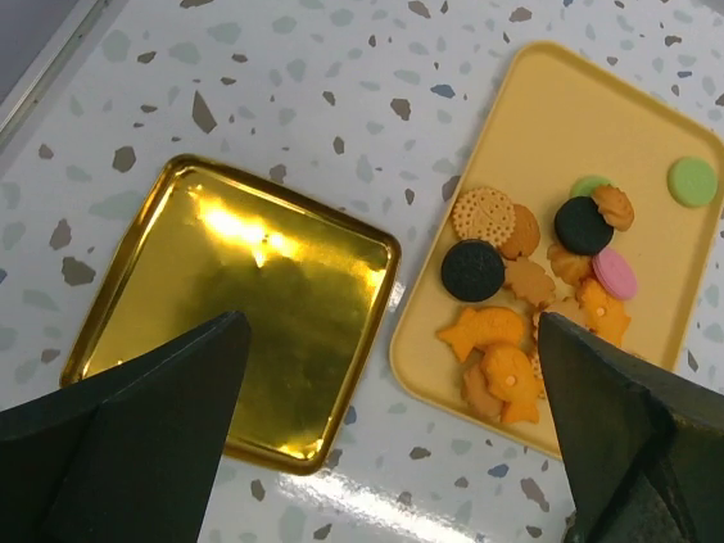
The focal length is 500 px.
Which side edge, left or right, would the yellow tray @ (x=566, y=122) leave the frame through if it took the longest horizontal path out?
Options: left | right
left
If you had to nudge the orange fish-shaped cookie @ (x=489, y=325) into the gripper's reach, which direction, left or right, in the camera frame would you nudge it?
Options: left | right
left
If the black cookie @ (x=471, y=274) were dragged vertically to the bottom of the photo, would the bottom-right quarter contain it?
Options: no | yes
yes
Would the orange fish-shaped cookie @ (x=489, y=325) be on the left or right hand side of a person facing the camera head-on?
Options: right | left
left
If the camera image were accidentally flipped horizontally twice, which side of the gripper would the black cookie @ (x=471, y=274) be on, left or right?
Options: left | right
right
